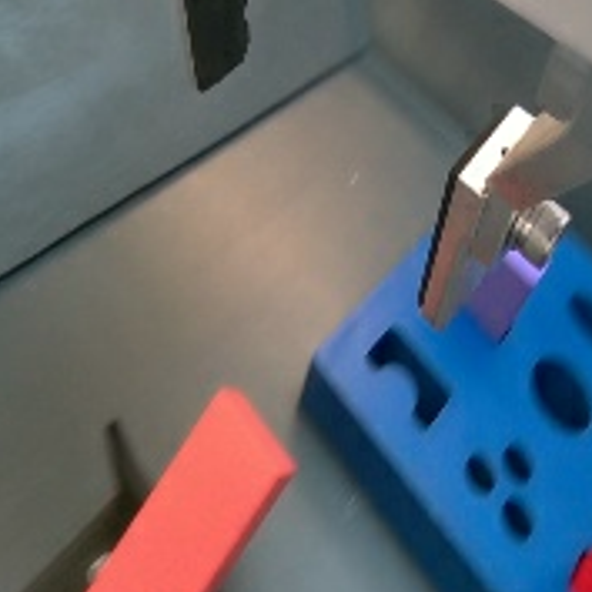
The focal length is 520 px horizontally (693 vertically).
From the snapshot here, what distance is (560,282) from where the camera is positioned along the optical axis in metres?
0.397

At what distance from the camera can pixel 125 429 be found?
33.7cm

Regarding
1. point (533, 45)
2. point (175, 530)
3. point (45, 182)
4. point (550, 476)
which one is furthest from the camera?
point (533, 45)

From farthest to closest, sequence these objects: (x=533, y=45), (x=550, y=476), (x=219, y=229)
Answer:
(x=533, y=45), (x=219, y=229), (x=550, y=476)

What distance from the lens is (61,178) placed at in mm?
384

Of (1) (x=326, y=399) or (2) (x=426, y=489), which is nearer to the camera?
(2) (x=426, y=489)

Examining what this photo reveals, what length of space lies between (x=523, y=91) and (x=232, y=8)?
1.393ft

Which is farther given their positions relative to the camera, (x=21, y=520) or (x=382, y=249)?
(x=382, y=249)

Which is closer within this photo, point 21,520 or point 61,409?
point 21,520

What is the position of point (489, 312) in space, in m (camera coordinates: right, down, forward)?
(0.131, 0.008, 0.352)

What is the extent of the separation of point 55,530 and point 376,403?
0.195m

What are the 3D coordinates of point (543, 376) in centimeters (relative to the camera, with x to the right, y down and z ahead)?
(17.8, 4.3, 37.6)

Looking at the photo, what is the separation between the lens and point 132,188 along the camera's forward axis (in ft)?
1.367

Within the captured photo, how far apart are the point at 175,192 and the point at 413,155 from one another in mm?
232

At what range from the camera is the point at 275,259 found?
1.384ft

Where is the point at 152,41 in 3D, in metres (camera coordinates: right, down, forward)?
(-0.119, -0.158, 0.423)

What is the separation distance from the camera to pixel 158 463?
13.05 inches

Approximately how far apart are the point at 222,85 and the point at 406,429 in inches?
11.15

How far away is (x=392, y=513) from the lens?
12.93 inches

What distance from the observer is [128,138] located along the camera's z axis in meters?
0.413

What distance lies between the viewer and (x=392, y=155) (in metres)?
0.504

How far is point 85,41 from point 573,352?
1.308ft

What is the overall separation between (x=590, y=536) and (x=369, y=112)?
1.134 feet
